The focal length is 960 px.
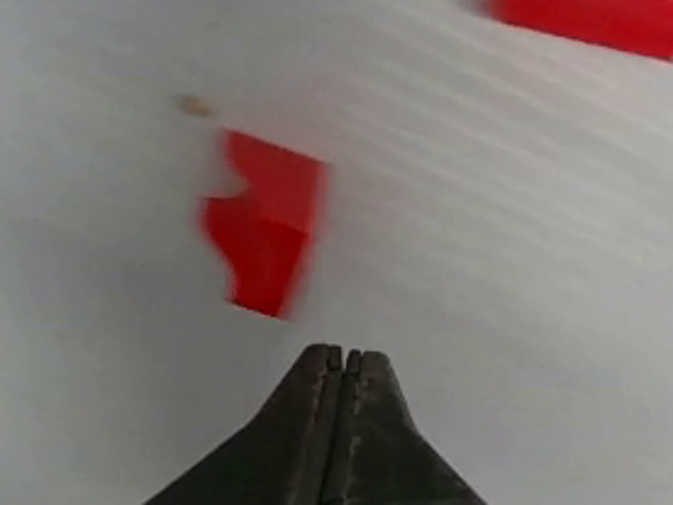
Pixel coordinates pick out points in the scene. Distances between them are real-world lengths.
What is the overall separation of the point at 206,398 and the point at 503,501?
67mm

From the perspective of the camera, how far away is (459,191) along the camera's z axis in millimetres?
175

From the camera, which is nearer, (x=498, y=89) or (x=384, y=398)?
(x=384, y=398)

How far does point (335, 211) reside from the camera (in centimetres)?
17.8

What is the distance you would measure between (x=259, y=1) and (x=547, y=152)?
2.24 inches

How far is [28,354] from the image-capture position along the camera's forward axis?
19.4cm

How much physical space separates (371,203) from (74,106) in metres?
0.056

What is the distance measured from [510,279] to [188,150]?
65mm

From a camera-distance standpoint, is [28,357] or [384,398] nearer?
[384,398]

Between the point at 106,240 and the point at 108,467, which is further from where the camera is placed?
the point at 108,467

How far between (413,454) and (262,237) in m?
0.086

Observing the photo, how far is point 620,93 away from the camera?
166 mm

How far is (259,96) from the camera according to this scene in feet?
0.555

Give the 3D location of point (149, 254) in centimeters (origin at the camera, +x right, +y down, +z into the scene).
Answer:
(-3.5, 0.0, 18.3)

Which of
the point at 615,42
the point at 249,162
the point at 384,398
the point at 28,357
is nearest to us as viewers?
the point at 384,398

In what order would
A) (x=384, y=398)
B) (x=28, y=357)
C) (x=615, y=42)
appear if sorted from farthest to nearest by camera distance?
(x=28, y=357) > (x=615, y=42) > (x=384, y=398)

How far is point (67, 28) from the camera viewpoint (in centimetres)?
16.6

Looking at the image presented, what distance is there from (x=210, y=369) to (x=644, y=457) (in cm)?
9.2

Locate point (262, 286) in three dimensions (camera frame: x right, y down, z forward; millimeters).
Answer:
(-14, 6, 183)

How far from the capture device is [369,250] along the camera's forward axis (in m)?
0.181

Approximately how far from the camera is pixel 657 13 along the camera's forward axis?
0.495ft

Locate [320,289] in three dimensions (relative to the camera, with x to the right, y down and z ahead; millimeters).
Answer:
(-3, 7, 185)

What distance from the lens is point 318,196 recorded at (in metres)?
0.176
